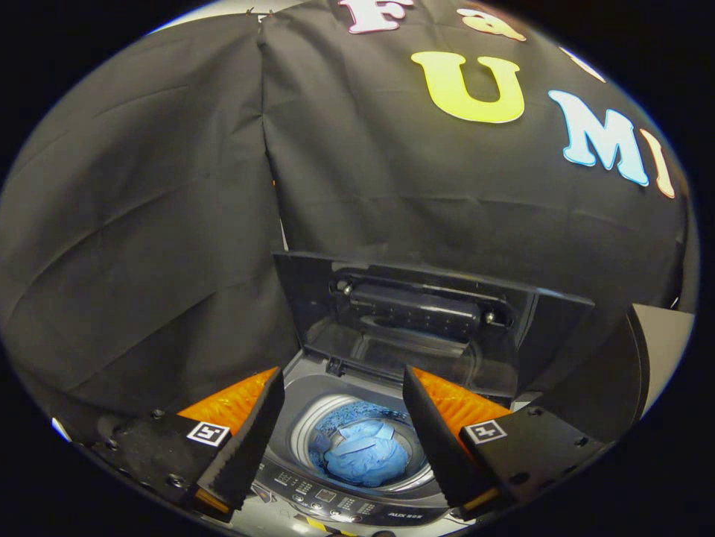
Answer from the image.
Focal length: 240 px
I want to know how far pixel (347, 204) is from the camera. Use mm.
712 mm.
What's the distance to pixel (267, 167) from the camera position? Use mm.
632 mm.
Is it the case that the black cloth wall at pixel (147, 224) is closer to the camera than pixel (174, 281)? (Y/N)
Y.
